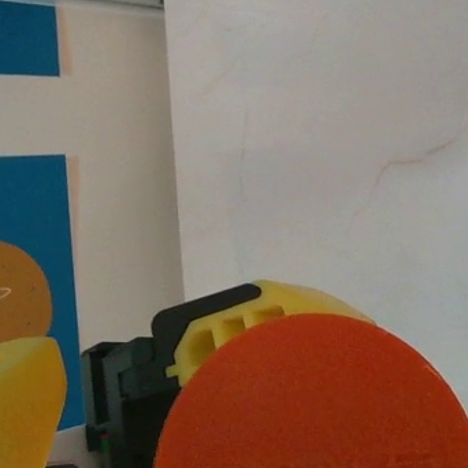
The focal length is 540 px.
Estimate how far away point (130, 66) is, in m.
0.796
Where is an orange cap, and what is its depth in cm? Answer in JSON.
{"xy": [312, 407], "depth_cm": 7.2}
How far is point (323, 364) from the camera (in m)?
0.075
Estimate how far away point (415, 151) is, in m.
0.380
